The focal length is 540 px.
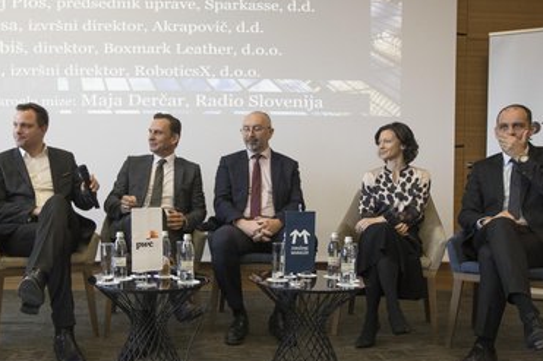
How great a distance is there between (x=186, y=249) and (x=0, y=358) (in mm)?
1158

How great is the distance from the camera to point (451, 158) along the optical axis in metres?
4.41

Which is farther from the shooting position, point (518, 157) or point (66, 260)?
point (518, 157)

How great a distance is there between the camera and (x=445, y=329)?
3.42 m

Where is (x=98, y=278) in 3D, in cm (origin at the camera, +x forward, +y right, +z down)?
(232, -76, 43)

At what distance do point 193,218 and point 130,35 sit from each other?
66.4 inches

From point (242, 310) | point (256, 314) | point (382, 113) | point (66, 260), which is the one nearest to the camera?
point (66, 260)

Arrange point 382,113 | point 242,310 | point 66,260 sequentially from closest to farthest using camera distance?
1. point 66,260
2. point 242,310
3. point 382,113

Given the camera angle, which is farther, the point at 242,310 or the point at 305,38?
the point at 305,38

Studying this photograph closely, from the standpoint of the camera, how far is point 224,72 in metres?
4.20

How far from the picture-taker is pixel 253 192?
3485 millimetres

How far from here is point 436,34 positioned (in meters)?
4.41

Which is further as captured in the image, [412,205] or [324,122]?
[324,122]

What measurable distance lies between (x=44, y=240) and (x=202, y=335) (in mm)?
1106

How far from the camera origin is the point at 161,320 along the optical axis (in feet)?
7.31

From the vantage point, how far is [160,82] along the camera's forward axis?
4.14 meters

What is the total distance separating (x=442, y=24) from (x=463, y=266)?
2.22 meters

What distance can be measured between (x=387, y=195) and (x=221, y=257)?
1084 millimetres

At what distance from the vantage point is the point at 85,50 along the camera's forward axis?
4.07 metres

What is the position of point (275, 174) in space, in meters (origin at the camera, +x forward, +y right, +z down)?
(3.47, 0.02, -0.03)

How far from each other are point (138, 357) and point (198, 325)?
37.2 inches

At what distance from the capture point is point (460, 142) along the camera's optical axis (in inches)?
183

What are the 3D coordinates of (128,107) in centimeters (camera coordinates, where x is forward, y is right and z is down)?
(411, -110, -56)
